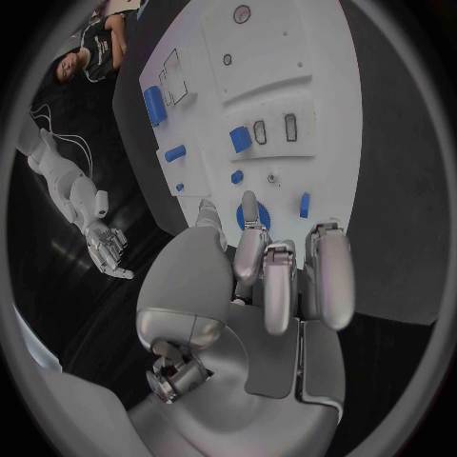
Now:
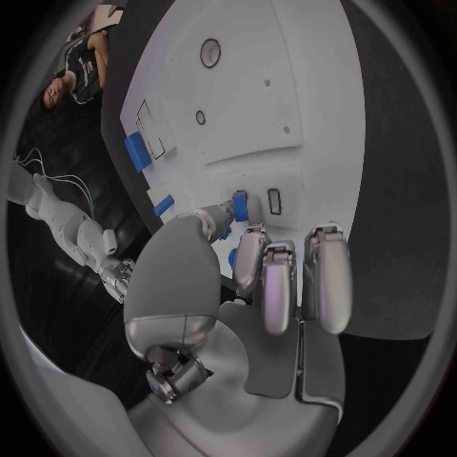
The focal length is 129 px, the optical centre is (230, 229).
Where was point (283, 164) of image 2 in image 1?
[297, 95]
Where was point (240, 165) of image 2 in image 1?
[259, 100]
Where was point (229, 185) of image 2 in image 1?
[248, 117]
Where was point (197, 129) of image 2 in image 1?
[223, 70]
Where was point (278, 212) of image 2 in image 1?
[294, 139]
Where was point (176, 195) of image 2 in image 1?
[189, 145]
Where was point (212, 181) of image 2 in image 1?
[231, 116]
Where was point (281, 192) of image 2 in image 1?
[297, 117]
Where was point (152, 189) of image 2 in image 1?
[163, 145]
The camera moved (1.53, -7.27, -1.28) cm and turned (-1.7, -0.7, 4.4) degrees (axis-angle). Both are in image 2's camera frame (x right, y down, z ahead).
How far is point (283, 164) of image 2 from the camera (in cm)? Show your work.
In image 1: (297, 95)
Lens distortion: too large to triangulate
Estimated depth ~ 10.3 cm
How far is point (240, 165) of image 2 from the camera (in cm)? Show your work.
In image 1: (259, 100)
Lens distortion: too large to triangulate
Estimated depth ~ 12.8 cm
